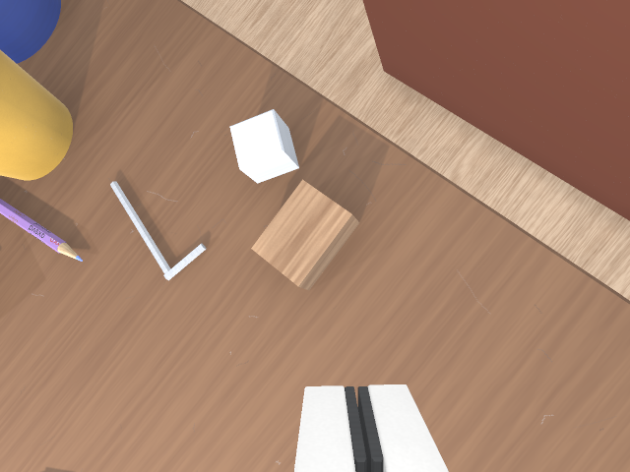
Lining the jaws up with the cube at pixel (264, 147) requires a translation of 1.4 inches to the left and 2.0 inches up.
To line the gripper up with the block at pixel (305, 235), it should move 0.5 inches to the left and 0.2 inches up.
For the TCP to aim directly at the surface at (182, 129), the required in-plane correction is 3.6 inches to the left and 2.3 inches up.
